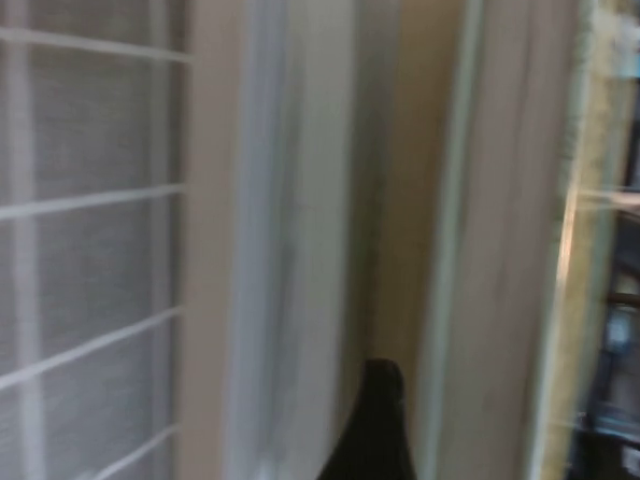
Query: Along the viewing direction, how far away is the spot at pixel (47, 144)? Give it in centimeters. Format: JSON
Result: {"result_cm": 16.8}
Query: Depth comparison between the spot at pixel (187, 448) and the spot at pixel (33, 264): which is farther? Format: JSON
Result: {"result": "spot at pixel (187, 448)"}
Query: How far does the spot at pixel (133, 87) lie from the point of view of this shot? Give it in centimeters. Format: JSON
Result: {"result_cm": 19.4}
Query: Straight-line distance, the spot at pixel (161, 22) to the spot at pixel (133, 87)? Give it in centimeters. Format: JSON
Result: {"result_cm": 2.5}
